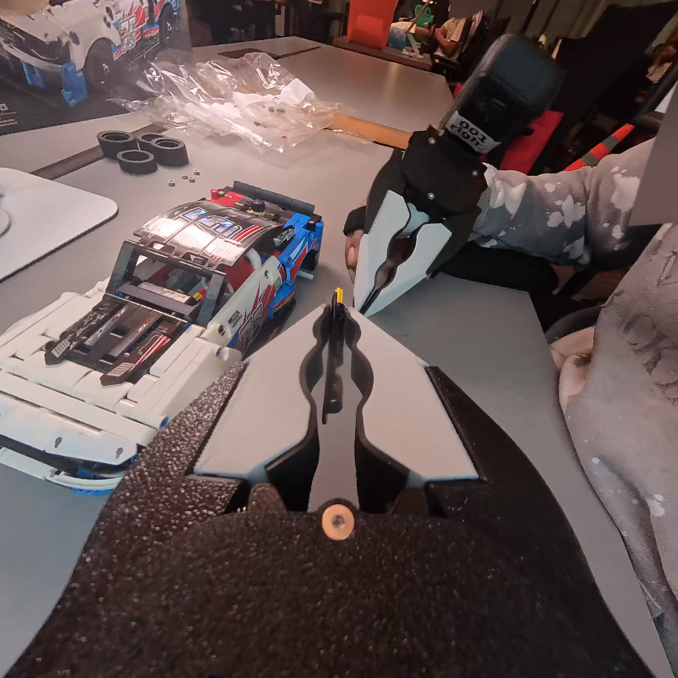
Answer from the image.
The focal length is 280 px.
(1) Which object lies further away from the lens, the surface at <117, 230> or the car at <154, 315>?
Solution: surface at <117, 230>
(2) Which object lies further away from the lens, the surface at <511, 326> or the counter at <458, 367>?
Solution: surface at <511, 326>
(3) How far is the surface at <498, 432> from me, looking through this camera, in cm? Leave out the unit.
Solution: 7.3
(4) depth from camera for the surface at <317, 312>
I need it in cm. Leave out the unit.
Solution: 12.6
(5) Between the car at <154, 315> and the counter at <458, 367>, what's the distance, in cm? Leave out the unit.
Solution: 23.7
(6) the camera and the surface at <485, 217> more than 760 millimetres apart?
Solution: No.
